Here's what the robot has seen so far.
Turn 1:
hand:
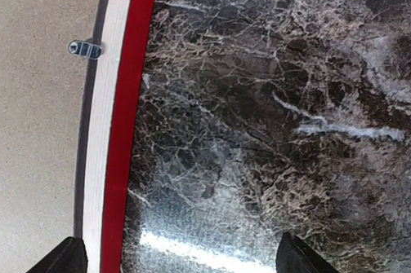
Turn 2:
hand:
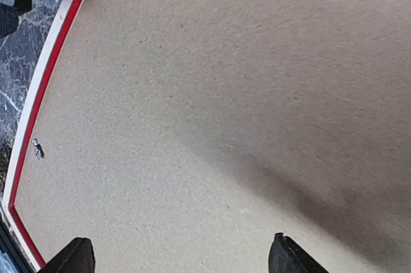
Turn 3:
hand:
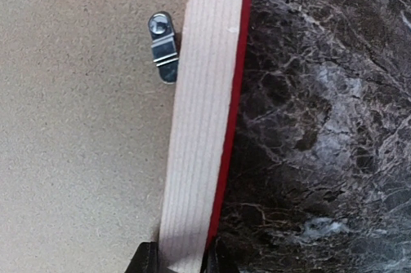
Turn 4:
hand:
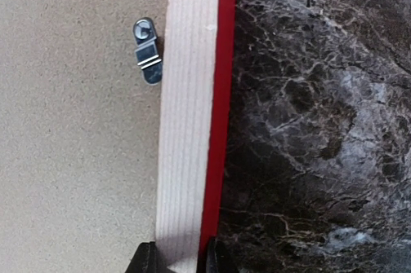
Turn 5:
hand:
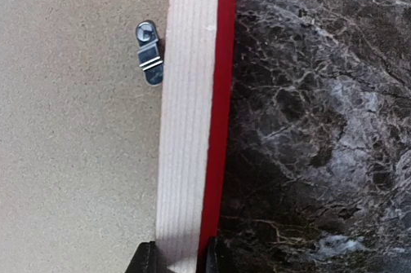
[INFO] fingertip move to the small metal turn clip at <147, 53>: left 1.2 cm, then up 6.4 cm, then forward 3.5 cm
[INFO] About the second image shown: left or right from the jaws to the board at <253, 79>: right
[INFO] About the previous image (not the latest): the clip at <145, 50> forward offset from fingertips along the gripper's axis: 3.3 cm
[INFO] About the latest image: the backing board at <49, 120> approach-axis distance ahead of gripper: 5.0 cm
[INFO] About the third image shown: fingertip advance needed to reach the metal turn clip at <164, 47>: 2.7 cm
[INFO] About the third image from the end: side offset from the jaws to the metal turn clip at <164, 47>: left 0.6 cm
